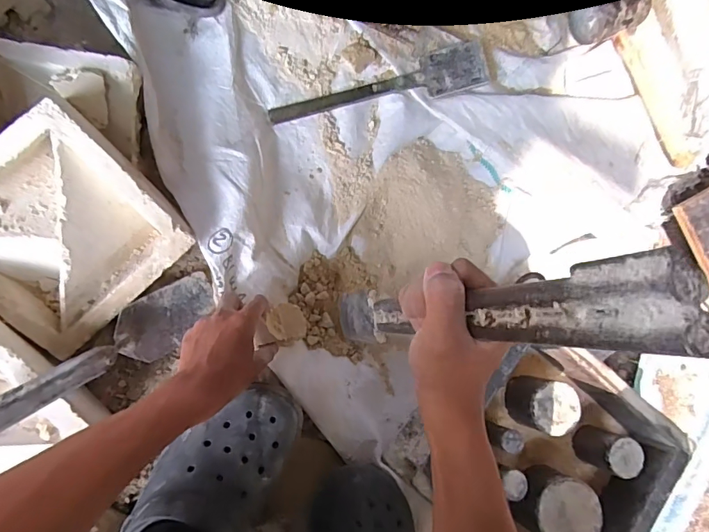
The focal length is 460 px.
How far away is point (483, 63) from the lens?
0.656 meters

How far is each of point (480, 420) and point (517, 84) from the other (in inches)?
21.73

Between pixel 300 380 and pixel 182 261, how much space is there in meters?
0.208

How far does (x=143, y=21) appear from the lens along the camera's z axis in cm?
59.3

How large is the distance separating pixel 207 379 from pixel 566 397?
381 millimetres

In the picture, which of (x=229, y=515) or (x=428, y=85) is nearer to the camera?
(x=229, y=515)

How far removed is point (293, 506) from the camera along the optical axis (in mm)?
547

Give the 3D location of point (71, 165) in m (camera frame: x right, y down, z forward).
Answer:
(-0.283, -0.100, 0.442)

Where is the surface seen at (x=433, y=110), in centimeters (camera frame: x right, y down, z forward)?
(11.0, -21.8, 65.0)

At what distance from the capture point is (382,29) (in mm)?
655

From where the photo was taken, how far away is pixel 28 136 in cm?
41.6

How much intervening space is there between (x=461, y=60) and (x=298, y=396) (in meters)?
0.504

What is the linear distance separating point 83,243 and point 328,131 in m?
0.338

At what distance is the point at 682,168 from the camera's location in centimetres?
69.6

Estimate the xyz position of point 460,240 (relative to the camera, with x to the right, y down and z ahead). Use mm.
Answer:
(140, -35, 619)

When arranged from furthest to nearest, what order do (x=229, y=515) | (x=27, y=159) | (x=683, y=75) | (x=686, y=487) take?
(x=683, y=75)
(x=686, y=487)
(x=27, y=159)
(x=229, y=515)

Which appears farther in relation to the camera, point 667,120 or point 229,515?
point 667,120

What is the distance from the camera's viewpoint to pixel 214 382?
41.9 centimetres

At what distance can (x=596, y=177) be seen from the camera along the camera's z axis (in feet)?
2.187

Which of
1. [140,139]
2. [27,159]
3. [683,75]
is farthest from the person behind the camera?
[683,75]

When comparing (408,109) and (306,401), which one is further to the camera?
(408,109)

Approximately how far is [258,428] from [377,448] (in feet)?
0.569

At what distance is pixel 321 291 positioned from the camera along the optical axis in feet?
1.962
